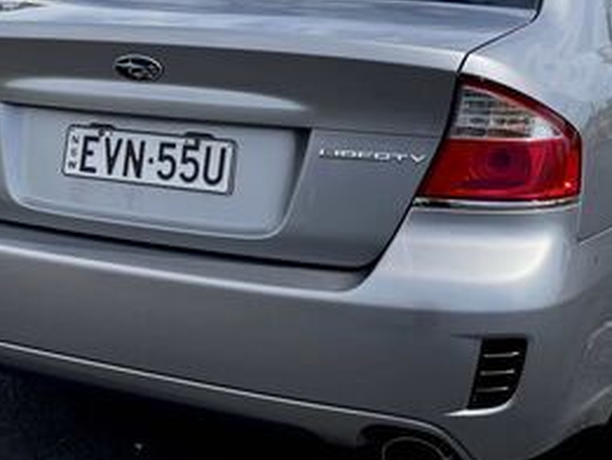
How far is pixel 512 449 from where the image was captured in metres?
2.38

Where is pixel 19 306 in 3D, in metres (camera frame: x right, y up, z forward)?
(-0.64, -0.17, 2.51)

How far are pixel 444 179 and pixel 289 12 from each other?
583 mm

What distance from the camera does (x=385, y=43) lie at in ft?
7.52

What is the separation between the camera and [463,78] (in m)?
2.25

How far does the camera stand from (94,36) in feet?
8.06

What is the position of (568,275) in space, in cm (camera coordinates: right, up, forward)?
(51, -9, 234)

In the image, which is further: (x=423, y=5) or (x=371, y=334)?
(x=423, y=5)

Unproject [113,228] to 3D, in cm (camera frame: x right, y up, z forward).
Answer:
(-41, 0, 245)

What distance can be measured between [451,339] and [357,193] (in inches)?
12.9

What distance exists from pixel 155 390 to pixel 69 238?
0.38 meters

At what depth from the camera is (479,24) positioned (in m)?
2.50

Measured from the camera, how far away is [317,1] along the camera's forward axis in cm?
272

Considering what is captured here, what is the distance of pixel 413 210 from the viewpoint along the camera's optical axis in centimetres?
228

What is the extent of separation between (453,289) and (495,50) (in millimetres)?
491

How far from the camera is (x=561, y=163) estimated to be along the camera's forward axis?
2.34 meters

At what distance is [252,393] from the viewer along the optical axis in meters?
2.37

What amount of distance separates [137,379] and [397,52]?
876mm

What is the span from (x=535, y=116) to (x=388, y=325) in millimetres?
502
